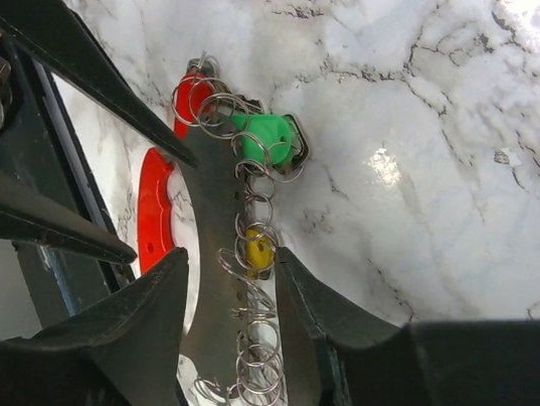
**How should I move, left or right, to get my gripper in line with the green key at pixel (271, 128)?**
right

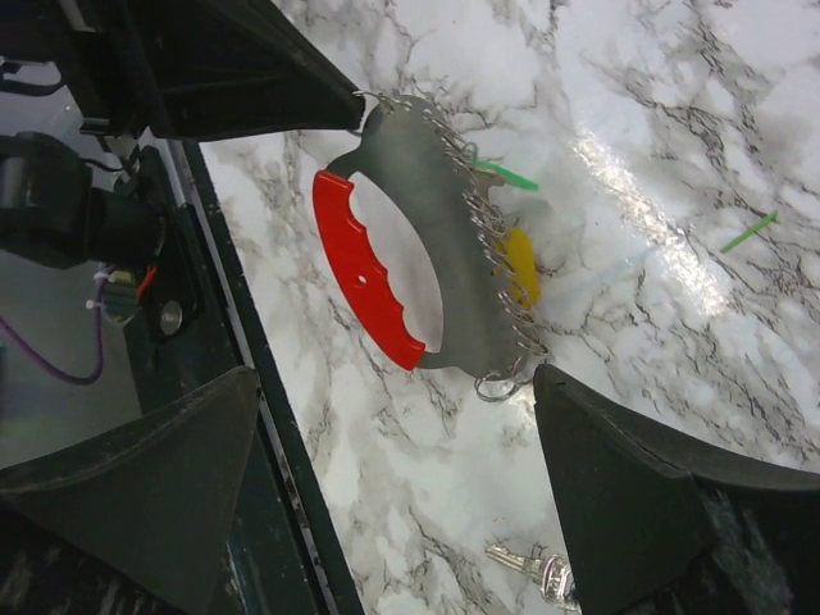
**How should I move, left or right, to get my gripper in line with the small green stick at pixel (761, 223)?**
right

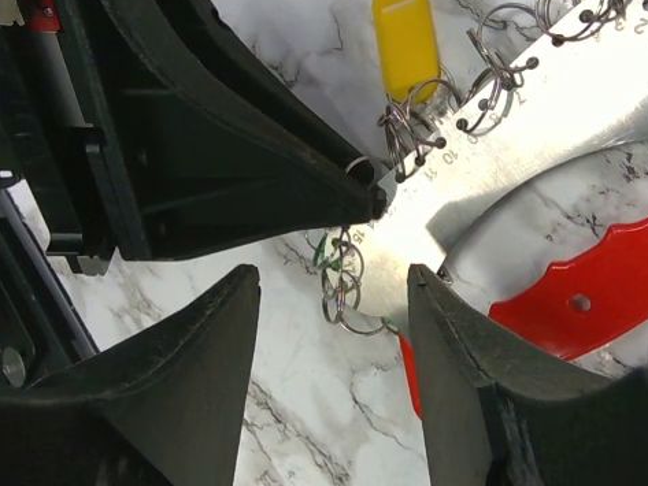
**How should I move, left or right, to get my gripper in line with the yellow-headed key at pixel (402, 10)?**
right

